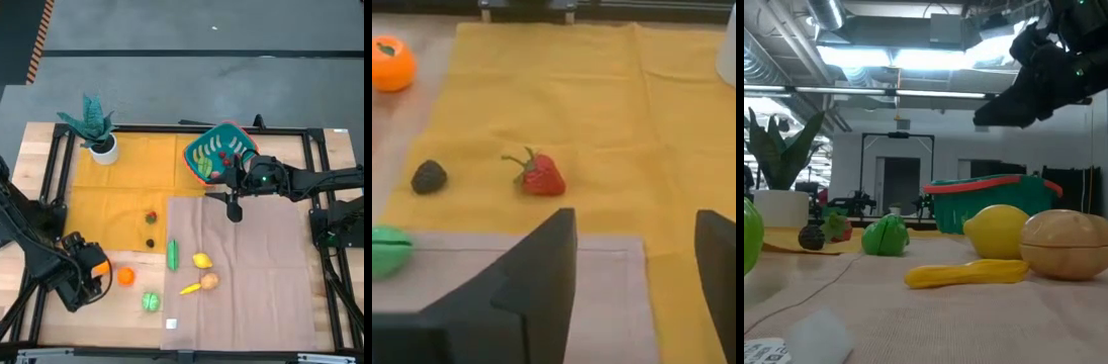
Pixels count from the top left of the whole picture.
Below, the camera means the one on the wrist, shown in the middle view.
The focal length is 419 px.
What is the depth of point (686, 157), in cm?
37.2
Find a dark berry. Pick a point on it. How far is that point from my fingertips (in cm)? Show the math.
Where the fingertips would meet: pixel (628, 238), depth ≈ 10.9 cm
Dark berry: pixel (427, 176), depth ≈ 32.3 cm
Ahead = object depth - fingertip depth = 32.3 - 10.9 = 21.4 cm
Right of the fingertips ≈ -13.4 cm
Down from the fingertips ≈ -1.2 cm
Total distance = √(ahead² + right² + down²) = √(21.4² + (-13.4)² + (-1.2)²) = 25.3 cm
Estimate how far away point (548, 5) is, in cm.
53.5
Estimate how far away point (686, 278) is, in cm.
28.4
